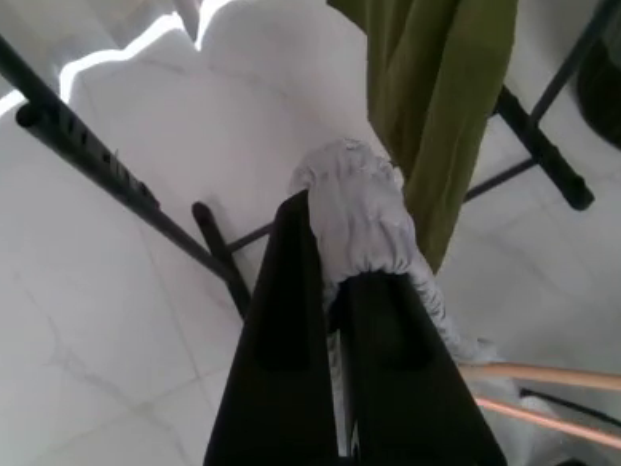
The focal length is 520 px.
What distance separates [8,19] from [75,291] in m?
0.626

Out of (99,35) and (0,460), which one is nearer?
(0,460)

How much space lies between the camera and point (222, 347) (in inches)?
42.85

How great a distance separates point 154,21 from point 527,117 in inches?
36.41

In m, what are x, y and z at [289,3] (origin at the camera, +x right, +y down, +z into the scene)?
(-0.054, -0.595, 1.330)

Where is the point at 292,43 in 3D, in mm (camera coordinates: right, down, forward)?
(-45, -478, 1299)

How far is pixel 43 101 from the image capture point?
16.60 inches

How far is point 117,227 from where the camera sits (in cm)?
119.2

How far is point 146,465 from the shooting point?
1.033 m

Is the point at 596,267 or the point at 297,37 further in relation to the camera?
the point at 297,37

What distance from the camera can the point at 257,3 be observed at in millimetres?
1337

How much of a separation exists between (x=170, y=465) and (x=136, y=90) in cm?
89.3

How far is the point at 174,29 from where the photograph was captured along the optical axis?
4.258 ft

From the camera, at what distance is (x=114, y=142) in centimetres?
125.9

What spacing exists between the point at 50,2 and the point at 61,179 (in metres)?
0.410

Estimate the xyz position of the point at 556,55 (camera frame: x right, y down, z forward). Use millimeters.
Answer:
(575, -418, 1239)

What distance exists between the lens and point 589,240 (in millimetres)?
1105

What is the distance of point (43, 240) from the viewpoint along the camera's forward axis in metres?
1.197

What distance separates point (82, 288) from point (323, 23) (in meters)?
0.874

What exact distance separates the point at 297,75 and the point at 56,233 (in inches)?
27.49
